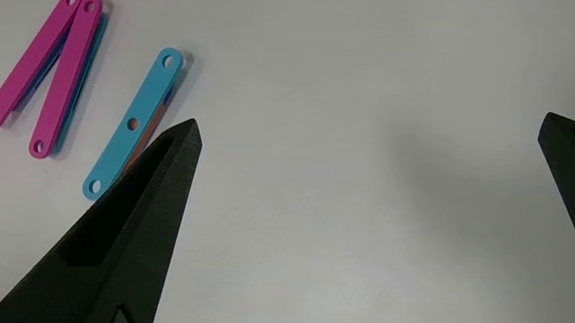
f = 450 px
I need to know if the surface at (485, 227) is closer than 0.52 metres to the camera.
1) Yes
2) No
1)
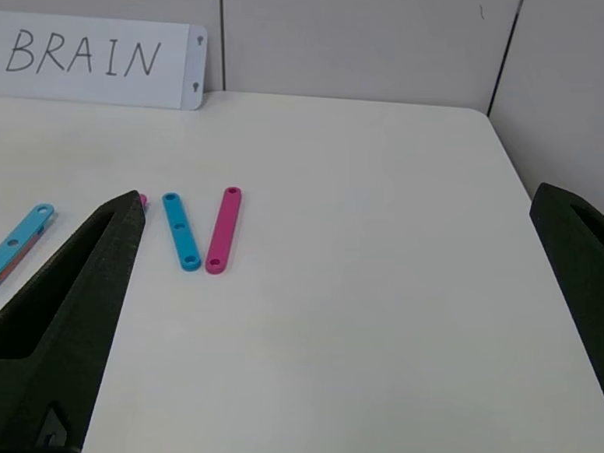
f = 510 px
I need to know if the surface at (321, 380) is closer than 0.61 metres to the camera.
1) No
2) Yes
2)
